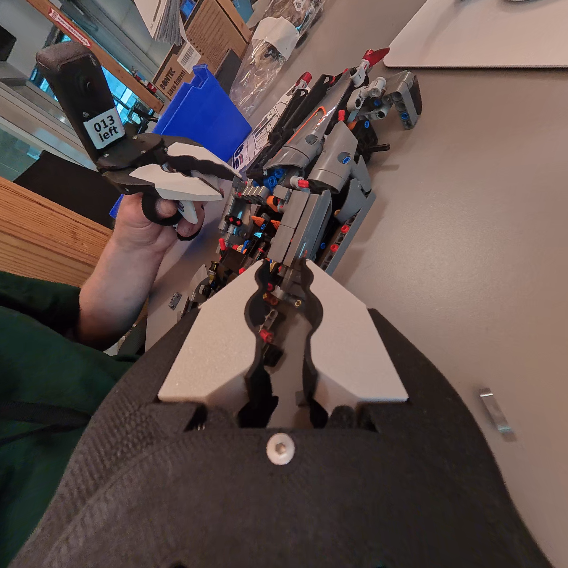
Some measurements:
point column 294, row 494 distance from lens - 4.3 centimetres
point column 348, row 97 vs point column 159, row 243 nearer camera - Point column 348, row 97
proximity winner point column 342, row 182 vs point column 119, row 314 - Point column 342, row 182
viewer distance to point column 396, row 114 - 19.6 centimetres
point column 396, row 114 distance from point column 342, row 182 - 10.1 centimetres
